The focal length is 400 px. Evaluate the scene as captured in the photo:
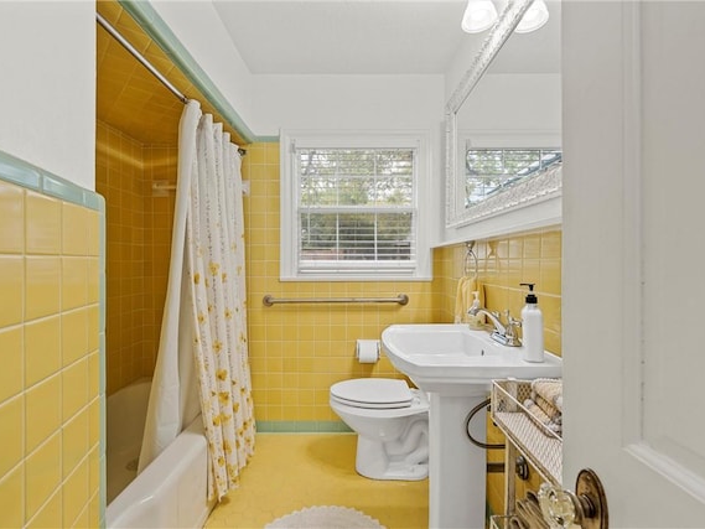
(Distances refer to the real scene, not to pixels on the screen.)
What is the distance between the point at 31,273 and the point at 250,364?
1972mm

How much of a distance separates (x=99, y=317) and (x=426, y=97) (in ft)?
7.38

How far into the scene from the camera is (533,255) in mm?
1384

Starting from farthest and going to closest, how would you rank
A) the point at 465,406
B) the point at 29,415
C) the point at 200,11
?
the point at 200,11 > the point at 465,406 > the point at 29,415

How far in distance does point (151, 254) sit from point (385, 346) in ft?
6.21

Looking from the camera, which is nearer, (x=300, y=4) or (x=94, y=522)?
(x=94, y=522)

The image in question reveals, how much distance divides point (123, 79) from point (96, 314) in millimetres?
1195

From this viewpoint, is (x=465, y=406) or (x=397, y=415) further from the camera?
(x=397, y=415)

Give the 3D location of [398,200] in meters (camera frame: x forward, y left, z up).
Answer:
(2.58, -0.29, 0.42)

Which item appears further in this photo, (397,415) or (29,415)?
(397,415)

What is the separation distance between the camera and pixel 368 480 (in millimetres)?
2026

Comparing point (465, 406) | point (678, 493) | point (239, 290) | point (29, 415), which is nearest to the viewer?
point (678, 493)

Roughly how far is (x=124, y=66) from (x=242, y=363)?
1.45m

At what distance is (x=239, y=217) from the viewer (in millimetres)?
2251

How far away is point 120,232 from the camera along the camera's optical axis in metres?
2.38

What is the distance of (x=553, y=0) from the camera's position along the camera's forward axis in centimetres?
124

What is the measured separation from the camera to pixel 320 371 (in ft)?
8.38

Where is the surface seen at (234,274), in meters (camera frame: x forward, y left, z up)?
(2.09, 0.62, -0.05)

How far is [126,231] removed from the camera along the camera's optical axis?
2450 millimetres

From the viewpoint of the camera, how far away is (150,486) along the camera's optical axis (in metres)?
1.31

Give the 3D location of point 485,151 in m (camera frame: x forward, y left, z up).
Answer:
(1.80, -0.60, 0.51)

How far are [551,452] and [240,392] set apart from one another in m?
1.66

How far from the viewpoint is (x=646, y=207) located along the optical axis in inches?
14.7
